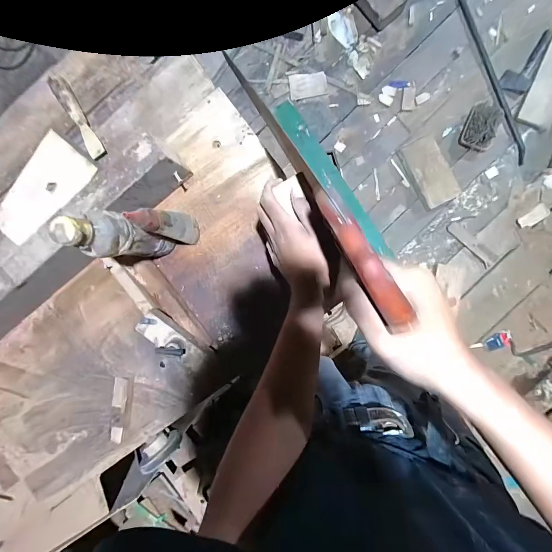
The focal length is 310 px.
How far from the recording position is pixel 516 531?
22.2 cm

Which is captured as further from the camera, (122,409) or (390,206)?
(390,206)

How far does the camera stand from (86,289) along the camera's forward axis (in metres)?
0.571

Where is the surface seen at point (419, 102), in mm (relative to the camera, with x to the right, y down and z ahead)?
(647, -780, 1383)

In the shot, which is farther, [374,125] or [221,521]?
[374,125]

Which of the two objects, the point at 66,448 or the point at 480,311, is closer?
the point at 66,448

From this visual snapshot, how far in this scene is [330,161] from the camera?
1360 millimetres

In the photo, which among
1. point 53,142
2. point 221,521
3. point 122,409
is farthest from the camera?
point 122,409

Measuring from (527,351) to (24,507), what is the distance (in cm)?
189.6

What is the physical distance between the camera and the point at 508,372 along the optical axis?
4.758 feet

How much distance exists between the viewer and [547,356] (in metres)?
1.429

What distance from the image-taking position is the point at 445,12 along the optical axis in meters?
1.371

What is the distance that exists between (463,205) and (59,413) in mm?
1619

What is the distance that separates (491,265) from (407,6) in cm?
118.3

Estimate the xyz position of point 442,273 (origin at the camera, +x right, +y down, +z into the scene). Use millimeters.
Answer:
(774, -14, 1425)

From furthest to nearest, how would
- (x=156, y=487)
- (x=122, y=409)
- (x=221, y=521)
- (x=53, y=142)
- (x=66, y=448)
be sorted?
(x=156, y=487) > (x=66, y=448) > (x=122, y=409) > (x=53, y=142) > (x=221, y=521)

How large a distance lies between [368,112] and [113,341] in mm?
1383

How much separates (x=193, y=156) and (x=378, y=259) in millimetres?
402

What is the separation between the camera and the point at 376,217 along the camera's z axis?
1.420 m

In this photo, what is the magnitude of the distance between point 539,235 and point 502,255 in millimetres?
200

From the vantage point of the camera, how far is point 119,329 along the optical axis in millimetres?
570

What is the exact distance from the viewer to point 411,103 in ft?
4.537

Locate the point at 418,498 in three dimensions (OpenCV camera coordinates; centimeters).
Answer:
(12.0, 18.7, 25.9)
